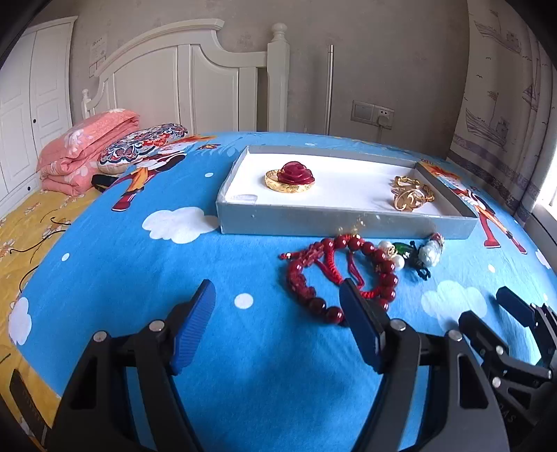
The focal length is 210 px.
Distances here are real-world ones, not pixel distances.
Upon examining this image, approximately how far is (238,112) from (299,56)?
0.348 metres

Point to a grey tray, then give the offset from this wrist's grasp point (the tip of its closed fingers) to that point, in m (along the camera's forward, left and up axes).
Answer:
(313,219), offset (0.045, -0.030, 0.043)

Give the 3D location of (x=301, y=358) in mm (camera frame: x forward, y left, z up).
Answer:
(105, -13, -73)

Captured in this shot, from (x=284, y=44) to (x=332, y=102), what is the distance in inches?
11.99

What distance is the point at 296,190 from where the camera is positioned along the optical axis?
0.245m

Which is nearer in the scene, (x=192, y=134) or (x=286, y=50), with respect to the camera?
(x=286, y=50)

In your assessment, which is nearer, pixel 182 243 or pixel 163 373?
pixel 163 373

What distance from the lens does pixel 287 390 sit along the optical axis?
0.294ft

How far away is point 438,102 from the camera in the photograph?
1.882 feet

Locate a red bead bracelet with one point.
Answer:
[313,278]

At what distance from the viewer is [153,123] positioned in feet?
2.950

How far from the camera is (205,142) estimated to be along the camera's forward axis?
0.414 metres

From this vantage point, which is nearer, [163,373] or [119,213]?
[163,373]

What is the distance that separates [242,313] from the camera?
129 millimetres

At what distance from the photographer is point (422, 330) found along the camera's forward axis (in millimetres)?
112

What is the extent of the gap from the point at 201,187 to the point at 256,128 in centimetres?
68.0

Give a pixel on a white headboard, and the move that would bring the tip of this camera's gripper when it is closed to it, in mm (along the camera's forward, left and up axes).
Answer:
[181,79], offset (611, 445, 725)

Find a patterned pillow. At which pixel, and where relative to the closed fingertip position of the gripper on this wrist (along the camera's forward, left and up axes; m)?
(139, 146), offset (0.412, 0.438, 0.298)

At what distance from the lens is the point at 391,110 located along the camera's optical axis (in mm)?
673

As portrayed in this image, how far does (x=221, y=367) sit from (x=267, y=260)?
0.089 metres

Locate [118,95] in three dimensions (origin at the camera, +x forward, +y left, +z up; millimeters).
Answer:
(825, 950, 801)
